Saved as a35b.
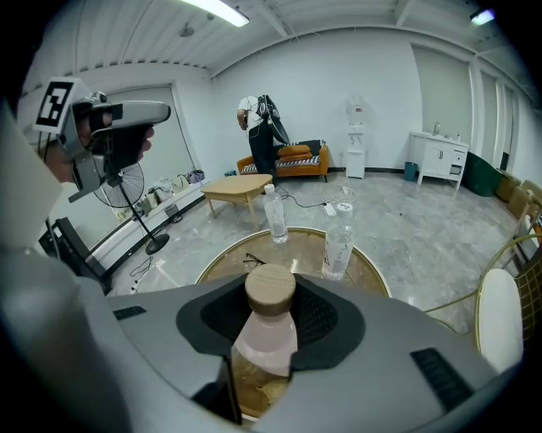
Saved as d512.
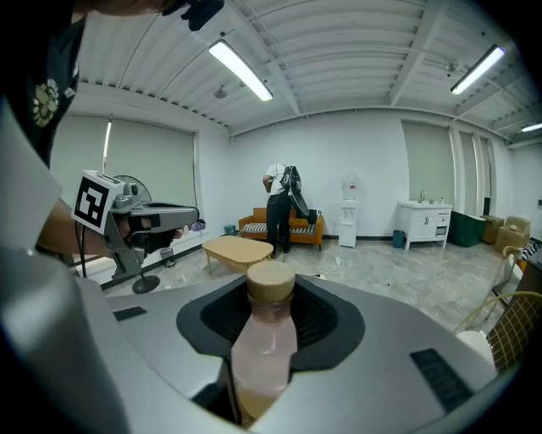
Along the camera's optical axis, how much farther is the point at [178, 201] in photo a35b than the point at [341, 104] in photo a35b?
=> 0.49 m
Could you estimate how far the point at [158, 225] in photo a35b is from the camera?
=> 1.81 m
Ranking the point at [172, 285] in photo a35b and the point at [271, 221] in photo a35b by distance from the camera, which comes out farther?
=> the point at [172, 285] in photo a35b
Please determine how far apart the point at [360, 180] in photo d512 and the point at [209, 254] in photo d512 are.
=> 2.85 m
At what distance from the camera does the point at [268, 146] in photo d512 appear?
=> 2.85 m
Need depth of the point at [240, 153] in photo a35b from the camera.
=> 2.98 m
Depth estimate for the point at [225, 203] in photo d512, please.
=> 3.25 m
